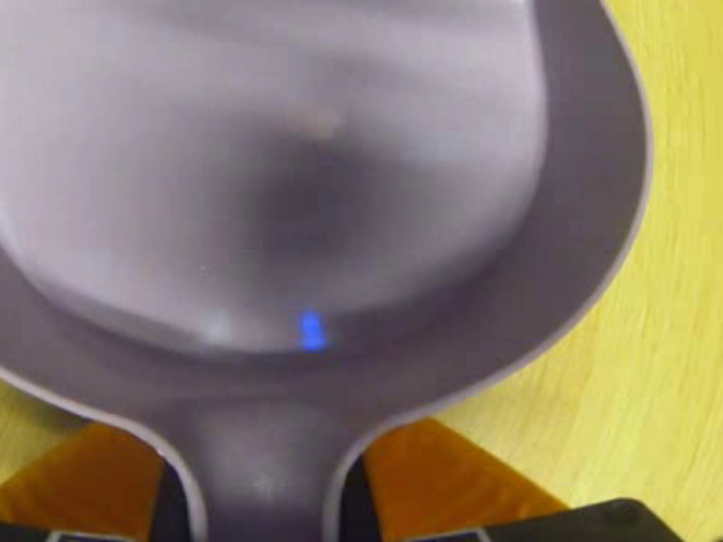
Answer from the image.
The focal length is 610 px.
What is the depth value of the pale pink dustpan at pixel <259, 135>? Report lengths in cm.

16.7 cm

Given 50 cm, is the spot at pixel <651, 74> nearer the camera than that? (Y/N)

Y

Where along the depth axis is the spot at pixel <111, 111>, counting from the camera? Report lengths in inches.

6.2 in

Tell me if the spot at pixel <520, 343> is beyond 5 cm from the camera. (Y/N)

Y

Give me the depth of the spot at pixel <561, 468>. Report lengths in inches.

7.2 in

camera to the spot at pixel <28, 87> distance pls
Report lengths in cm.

15.2 cm

